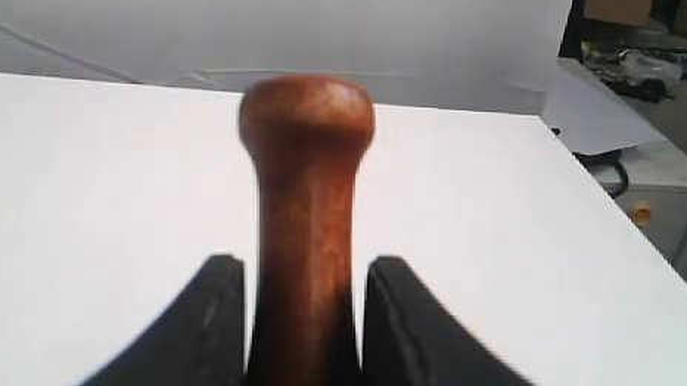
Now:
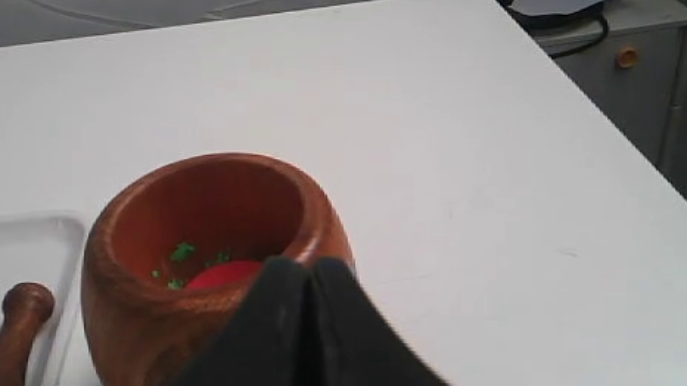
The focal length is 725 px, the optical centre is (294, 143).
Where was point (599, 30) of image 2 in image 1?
[618, 179]
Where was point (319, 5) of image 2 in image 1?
hidden
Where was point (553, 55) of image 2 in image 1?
hidden
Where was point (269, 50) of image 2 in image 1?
hidden
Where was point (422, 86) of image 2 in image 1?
[490, 249]
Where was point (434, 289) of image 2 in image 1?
out of view
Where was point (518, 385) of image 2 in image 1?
out of view
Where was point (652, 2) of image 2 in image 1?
[669, 158]
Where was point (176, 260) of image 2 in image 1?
out of view
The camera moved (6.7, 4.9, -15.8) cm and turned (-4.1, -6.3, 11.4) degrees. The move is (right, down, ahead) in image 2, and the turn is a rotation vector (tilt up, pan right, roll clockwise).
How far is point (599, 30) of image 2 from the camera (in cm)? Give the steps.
Same point in image 1: (618, 179)
Lens distortion: small
Without the rotation = (618, 179) rotated by (4.1, 6.3, -11.4) degrees = (715, 51)
Shift in x = 715 - 599 = 116 px
Pixels from centre = 715 - 294 = 421 px
Depth = (focal length * move right - pixels from centre * move ahead) / shift = (725 * 6.7 - 421 * (-15.8)) / 116 = (4857.5 - (-6651.8)) / 116 = 11509.3 / 116 = 99.2 cm
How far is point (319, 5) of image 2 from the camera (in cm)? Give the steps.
Same point in image 1: hidden, so can't triangulate
Estimated depth: about 83.4 cm
